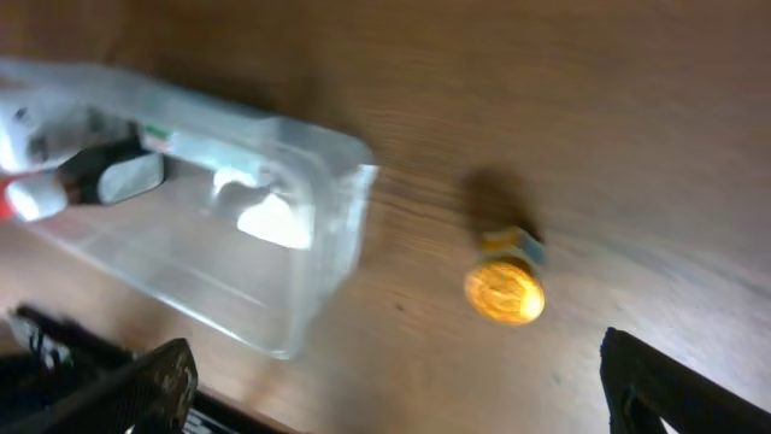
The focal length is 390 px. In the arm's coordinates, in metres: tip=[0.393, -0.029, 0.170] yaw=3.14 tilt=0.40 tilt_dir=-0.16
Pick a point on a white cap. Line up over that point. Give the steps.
White cap: at (36, 193)
Going straight down, the gripper lands at: (493, 176)
Offset right in the picture ≈ -0.303 m
Offset up in the picture ≈ -0.018 m
Picture right, in the arm's axes = (cos(yaw), sin(yaw)) = (cos(3.14), sin(3.14)) = (-1.000, 0.002)
Picture up, in the arm's axes = (-sin(yaw), cos(yaw)) = (-0.002, -1.000)
Move = offset right × picture right + offset up × picture up = -0.303 × (-1.000, 0.002) + (-0.018) × (-0.002, -1.000) = (0.303, 0.017) m
Goal = tip + move = (0.393, -0.029) + (0.303, 0.017) = (0.696, -0.012) m
Length of the move = √(0.303² + 0.017²) = 0.303 m
Lined up before moving (within 0.02 m)? 0.303 ≥ 0.02, so no
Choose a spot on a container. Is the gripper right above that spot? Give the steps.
Container: at (234, 242)
Going straight down, the gripper lands at: (493, 176)
Offset right in the picture ≈ -0.234 m
Offset up in the picture ≈ -0.091 m
Picture right, in the arm's axes = (cos(yaw), sin(yaw)) = (cos(3.14), sin(3.14)) = (-1.000, 0.002)
Picture up, in the arm's axes = (-sin(yaw), cos(yaw)) = (-0.002, -1.000)
Move = offset right × picture right + offset up × picture up = -0.234 × (-1.000, 0.002) + (-0.091) × (-0.002, -1.000) = (0.234, 0.091) m
Goal = tip + move = (0.393, -0.029) + (0.234, 0.091) = (0.627, 0.062) m
Length of the move = √(0.234² + 0.091²) = 0.251 m
Lined up (within 0.02 m)? 0.251 ≥ 0.02, so no
